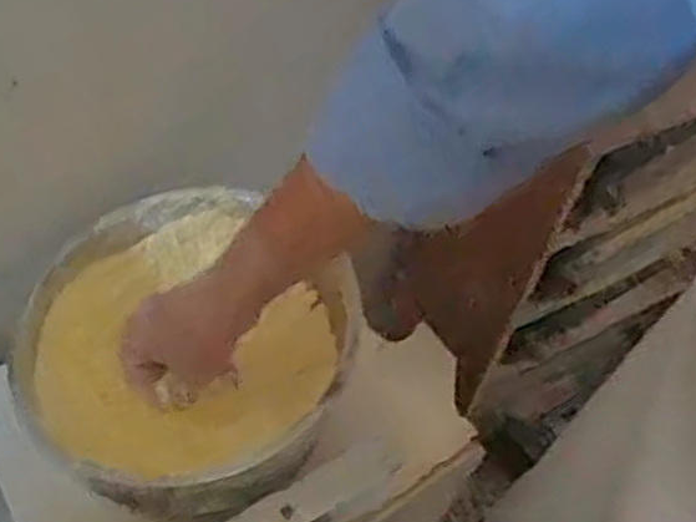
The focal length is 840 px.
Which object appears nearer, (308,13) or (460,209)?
(460,209)

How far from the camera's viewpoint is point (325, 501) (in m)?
0.59

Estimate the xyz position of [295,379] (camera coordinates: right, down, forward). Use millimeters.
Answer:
(-43, 94, 669)

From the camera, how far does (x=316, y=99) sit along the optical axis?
25.08 inches

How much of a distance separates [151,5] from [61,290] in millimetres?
260

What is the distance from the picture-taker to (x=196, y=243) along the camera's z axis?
0.69m

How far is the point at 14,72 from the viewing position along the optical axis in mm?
481

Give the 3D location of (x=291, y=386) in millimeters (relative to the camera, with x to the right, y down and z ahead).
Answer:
(-46, 100, 668)

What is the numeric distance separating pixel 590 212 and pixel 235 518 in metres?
0.50

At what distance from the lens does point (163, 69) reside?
1.802 ft

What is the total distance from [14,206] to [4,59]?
6.10 inches

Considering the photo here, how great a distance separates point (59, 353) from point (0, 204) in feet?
0.42

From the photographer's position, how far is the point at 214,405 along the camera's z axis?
0.65 meters

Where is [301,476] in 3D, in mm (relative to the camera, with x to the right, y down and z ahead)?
(-35, 158, 614)

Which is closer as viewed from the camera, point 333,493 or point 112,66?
point 112,66

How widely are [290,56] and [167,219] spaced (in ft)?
0.56

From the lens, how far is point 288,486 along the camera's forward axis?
60.4 centimetres

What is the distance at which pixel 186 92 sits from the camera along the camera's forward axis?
0.58 m

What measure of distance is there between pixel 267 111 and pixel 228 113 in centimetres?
3.1

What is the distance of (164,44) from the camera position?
0.53 meters

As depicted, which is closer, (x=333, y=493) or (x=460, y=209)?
(x=460, y=209)
